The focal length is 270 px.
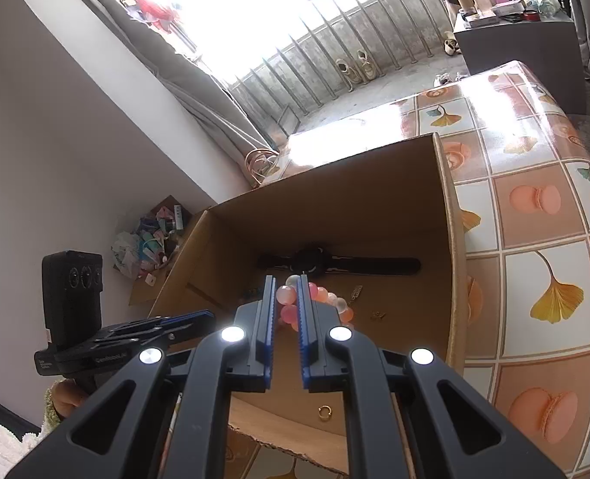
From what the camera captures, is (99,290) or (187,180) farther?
(187,180)

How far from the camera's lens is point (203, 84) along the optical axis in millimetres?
1039

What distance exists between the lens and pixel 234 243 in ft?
1.22

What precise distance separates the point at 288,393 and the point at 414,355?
210 mm

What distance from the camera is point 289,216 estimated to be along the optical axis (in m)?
0.30

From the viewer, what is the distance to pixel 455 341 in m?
0.09

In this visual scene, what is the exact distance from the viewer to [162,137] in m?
0.91

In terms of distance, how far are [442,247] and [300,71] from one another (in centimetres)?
210.4

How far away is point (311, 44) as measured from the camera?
5.347 ft

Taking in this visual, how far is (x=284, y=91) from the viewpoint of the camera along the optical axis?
78.55 inches

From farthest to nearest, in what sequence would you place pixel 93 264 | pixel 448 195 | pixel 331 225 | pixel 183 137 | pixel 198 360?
pixel 183 137 → pixel 331 225 → pixel 93 264 → pixel 448 195 → pixel 198 360

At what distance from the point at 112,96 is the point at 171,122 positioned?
29.3 centimetres

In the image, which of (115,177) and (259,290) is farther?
(115,177)

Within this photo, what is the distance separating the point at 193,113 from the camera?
1059mm

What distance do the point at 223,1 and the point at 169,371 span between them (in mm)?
2279

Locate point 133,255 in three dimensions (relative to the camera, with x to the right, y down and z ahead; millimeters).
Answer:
(-757, 88, 1085)

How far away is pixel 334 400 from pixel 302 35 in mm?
2166

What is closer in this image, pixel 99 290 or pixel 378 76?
pixel 99 290

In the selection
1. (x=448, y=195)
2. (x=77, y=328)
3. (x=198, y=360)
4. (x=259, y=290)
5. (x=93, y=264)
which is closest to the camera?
(x=198, y=360)

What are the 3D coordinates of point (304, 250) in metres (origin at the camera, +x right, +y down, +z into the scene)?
(0.012, 0.014, 0.331)

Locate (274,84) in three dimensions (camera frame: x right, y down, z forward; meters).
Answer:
(-0.170, -1.303, 1.954)

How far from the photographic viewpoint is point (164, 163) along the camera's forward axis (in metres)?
0.95

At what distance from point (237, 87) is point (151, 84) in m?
1.30
